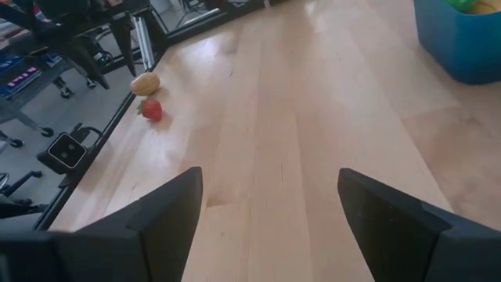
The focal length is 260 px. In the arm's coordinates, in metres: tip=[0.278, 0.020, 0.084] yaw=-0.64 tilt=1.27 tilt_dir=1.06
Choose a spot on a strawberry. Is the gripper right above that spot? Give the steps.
Strawberry: pixel (150, 106)
Going straight down, the gripper lands at: (319, 270)
Error right in the image ≈ -0.208 m
Error up in the image ≈ 0.274 m
Image right, in the arm's axes = (cos(yaw), sin(yaw)) = (cos(-0.64), sin(-0.64)) = (0.802, -0.597)
Image up, in the arm's axes = (-sin(yaw), cos(yaw)) = (0.597, 0.802)
Move = error right * image right + error up * image up = -0.208 * (0.802, -0.597) + 0.274 * (0.597, 0.802) = (-0.003, 0.344) m
Target = tip + move = (0.278, 0.020) + (-0.003, 0.344) = (0.275, 0.364) m
Distance to move = sqrt((-0.003)^2 + 0.344^2) = 0.344 m
Lined up (within 0.02 m)? 0.344 >= 0.02, so no
